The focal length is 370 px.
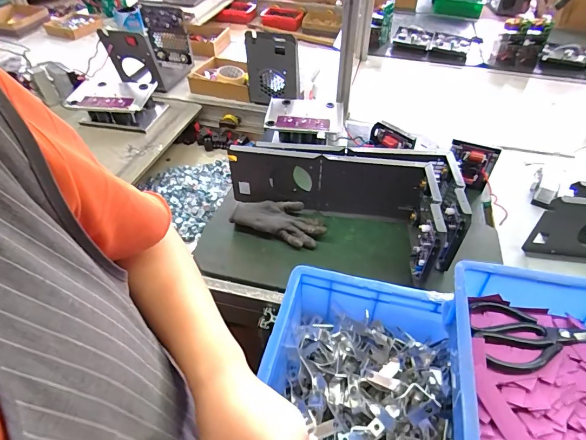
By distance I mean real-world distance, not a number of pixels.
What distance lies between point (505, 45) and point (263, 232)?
1.29 m

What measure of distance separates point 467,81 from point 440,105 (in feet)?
0.50

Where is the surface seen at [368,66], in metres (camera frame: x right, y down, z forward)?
(0.301, -0.605, 1.423)

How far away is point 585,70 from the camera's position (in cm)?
130.8

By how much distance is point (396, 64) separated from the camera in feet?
4.68

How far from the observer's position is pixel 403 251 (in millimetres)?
705

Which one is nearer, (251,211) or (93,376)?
(93,376)

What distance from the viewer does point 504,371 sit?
1.202 ft

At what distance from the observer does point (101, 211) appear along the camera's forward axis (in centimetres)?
26.5

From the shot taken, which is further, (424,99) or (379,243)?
(424,99)

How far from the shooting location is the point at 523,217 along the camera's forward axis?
35.84 inches

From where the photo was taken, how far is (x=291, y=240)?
0.72 metres

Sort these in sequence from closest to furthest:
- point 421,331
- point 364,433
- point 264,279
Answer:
point 364,433 < point 421,331 < point 264,279

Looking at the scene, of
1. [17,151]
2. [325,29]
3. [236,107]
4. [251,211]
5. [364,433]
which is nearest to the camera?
[17,151]

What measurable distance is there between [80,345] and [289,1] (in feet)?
6.73

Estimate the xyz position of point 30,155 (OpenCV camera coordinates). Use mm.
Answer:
(-145, -36, 211)

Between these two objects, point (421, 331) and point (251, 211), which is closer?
point (421, 331)

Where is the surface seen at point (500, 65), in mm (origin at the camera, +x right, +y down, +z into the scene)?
(761, -564, 1290)

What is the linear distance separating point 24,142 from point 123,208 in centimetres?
8.3

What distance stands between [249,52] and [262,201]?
0.50m

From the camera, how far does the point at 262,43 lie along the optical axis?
0.98m

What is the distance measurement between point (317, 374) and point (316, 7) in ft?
6.32

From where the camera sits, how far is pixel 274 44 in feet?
3.18
